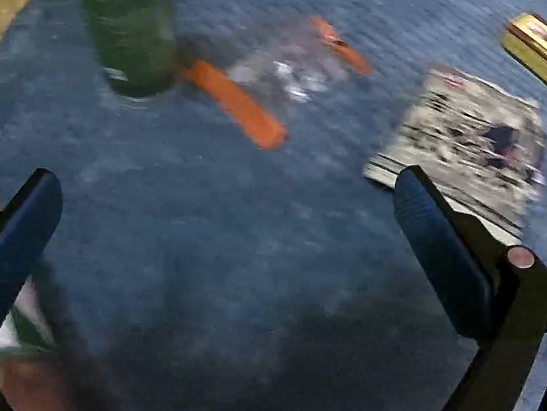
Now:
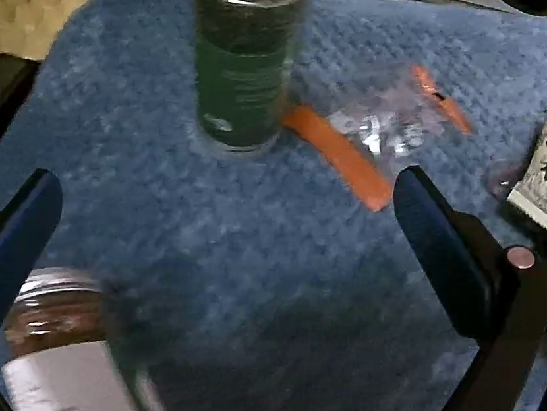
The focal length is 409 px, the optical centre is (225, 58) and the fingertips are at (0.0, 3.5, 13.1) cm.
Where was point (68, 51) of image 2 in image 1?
[9, 37]
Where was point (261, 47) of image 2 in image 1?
out of view
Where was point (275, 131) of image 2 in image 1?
[174, 83]
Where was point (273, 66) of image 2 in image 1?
[141, 9]
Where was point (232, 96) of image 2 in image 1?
[112, 42]
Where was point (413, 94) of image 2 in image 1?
[313, 43]
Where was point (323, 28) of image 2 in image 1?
out of view
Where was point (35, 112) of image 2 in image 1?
out of view
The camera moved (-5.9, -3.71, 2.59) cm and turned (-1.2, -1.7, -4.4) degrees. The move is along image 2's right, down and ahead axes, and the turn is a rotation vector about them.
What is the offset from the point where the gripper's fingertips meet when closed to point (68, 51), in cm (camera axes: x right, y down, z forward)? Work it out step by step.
Match in image 1: (9, 37)
Lens distortion: too large to triangulate
Estimated depth ≈ 32.8 cm
Right of the camera ≈ -13.3 cm
Down from the camera ≈ -0.6 cm
From the fingertips = (right, down, depth) − fingertips = (-13.3, -0.6, 32.8) − (0.0, 3.5, 13.1) = (-13.3, -4.1, 19.7) cm
If I closed now, would that point be between the fingertips? no
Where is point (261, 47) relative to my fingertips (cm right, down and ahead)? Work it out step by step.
Match in image 1: out of view, so can't triangulate
Estimated depth ≈ 18.0 cm
Right of the camera = (x − centre x) × depth ÷ focal length = (261 − 225) × 18.0 ÷ 409 = 1.6 cm
Down from the camera = (y − centre y) × depth ÷ focal length = (47 − 58) × 18.0 ÷ 409 = -0.5 cm
From the fingertips = (right, down, depth) − fingertips = (1.6, -0.5, 18.0) − (0.0, 3.5, 13.1) = (1.6, -4.0, 4.9) cm
If I closed now, would that point be between the fingertips? no
